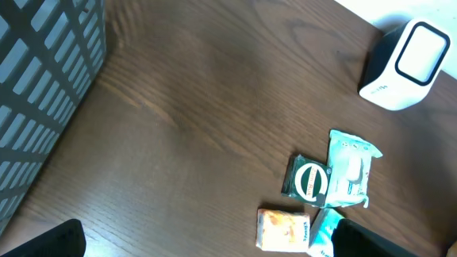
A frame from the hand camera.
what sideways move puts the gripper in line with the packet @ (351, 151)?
0.23 metres right
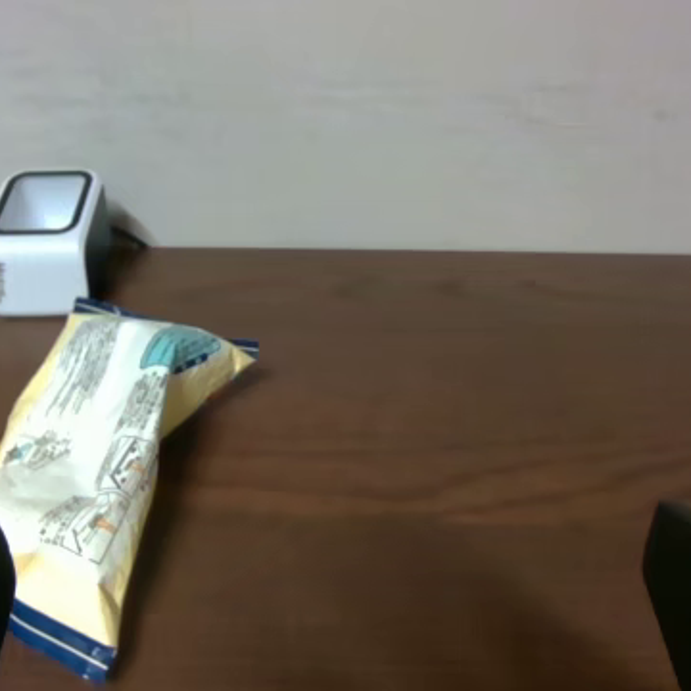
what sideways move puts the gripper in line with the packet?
0.12 metres left
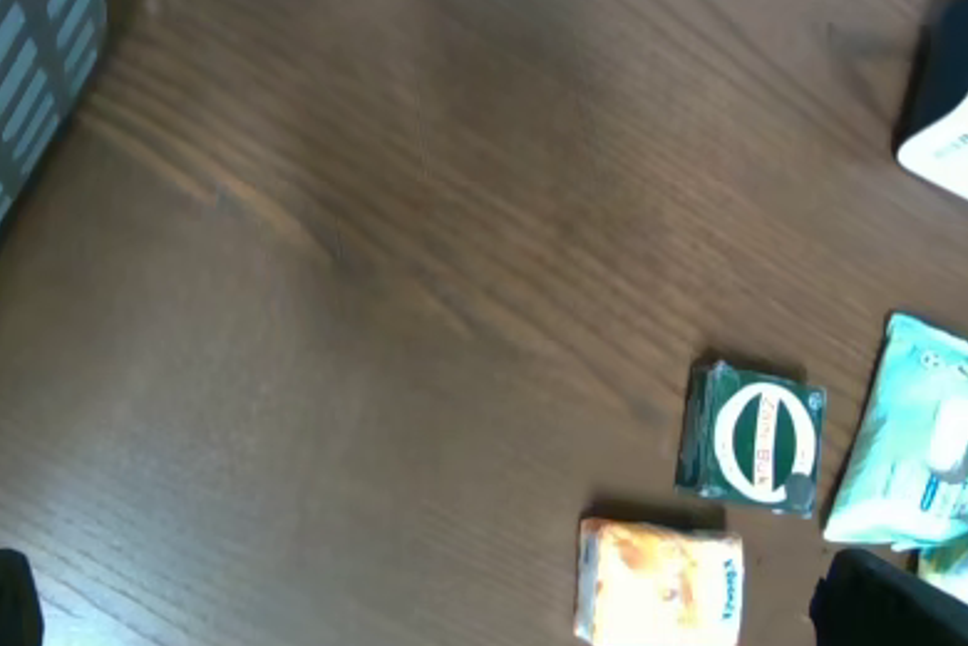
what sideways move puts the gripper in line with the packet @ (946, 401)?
0.26 metres right
